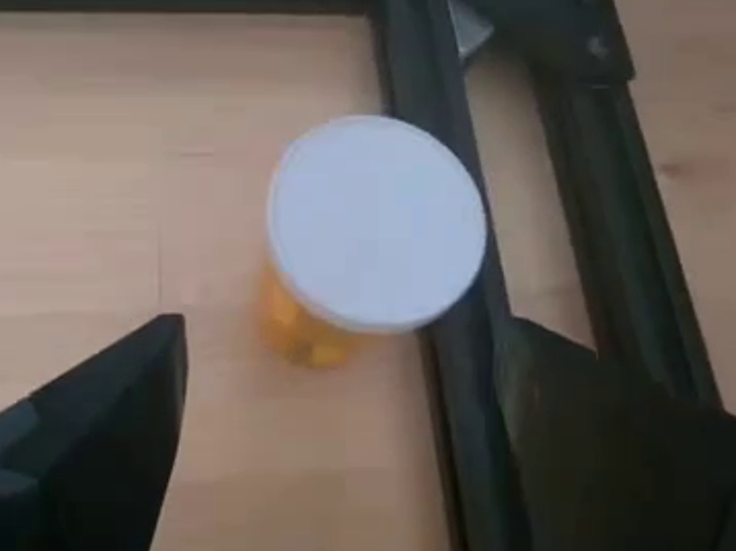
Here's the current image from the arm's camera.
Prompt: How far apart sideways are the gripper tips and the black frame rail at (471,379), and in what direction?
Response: Probably 4.1cm right.

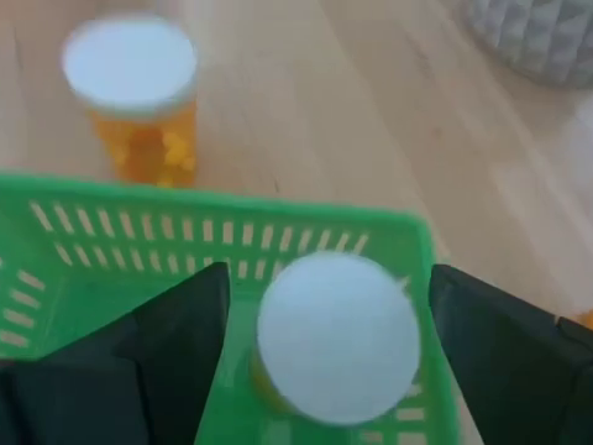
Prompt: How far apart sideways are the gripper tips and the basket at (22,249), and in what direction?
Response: Probably 10.4cm left.

